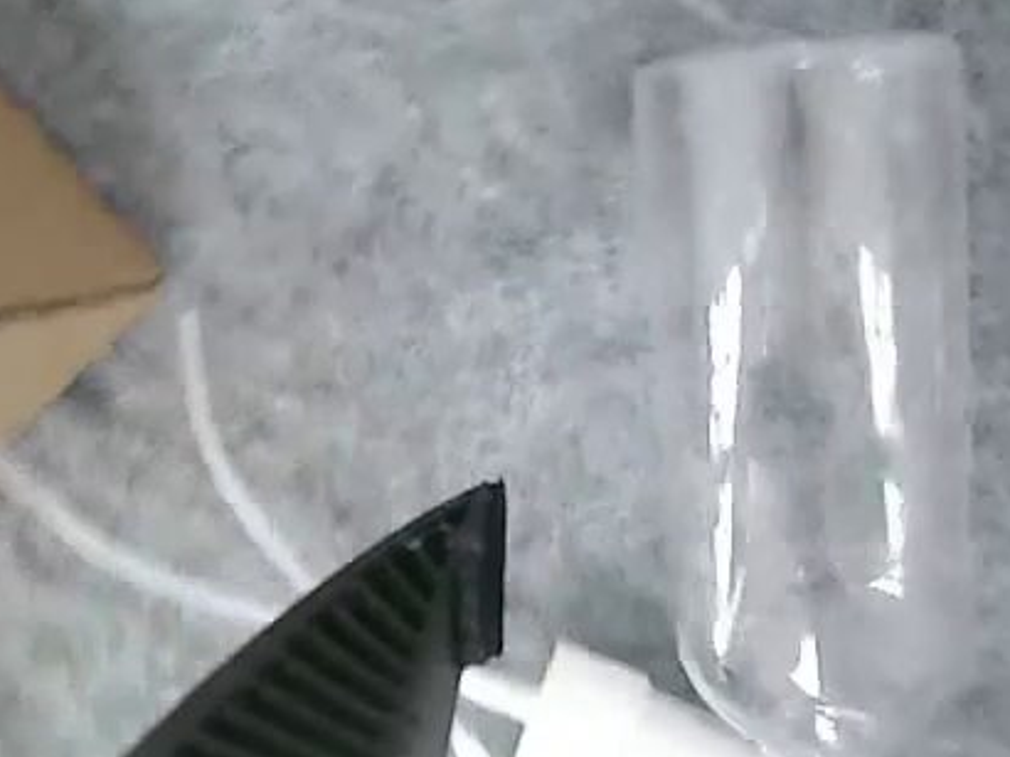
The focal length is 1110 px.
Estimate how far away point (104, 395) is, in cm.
20.8
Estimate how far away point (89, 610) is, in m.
0.217
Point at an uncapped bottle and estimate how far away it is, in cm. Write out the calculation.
Location: (814, 373)
Edges: (659, 445), (969, 440)
Apparent span = sqrt((969 - 659)^2 + (445 - 440)^2) = 310 px
Actual span: about 4.9 cm
Distance from the camera = focal length * actual span / apparent span = 1110 * 4.9 / 310 = 17.5 cm
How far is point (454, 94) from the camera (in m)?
0.181
